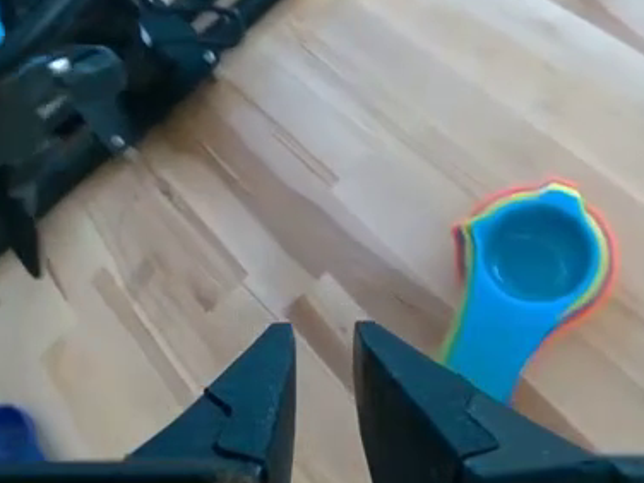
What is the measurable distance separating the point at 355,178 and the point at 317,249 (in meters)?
0.06

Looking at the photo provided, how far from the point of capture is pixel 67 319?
1.463ft

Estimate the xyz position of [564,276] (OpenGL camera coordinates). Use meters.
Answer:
(0.133, -0.020, -0.319)

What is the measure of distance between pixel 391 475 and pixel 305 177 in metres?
0.37

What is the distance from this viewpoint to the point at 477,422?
0.07 m

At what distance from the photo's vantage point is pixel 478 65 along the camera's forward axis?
17.24 inches

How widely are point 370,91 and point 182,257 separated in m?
0.20

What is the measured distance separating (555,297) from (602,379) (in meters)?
0.08

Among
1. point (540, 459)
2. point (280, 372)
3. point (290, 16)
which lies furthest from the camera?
point (290, 16)

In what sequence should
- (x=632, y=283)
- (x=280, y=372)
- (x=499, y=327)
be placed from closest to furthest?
(x=280, y=372), (x=499, y=327), (x=632, y=283)

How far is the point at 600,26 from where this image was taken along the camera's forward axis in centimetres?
42.6

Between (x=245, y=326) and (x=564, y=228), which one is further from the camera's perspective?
(x=245, y=326)

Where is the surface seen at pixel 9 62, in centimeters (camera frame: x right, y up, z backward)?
(-10.6, 6.1, -18.0)

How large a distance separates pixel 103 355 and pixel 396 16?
368 mm

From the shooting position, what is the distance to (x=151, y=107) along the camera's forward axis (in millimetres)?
484

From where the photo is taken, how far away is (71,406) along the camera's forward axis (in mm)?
418

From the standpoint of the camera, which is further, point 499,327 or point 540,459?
point 499,327

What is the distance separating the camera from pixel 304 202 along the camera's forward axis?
0.43 m

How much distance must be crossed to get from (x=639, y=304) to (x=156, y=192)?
0.36 meters

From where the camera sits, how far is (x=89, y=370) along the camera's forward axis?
0.43m

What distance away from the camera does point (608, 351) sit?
351mm

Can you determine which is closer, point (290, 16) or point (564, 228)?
point (564, 228)

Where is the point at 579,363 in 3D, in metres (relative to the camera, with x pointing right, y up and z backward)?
(0.157, -0.076, -0.352)
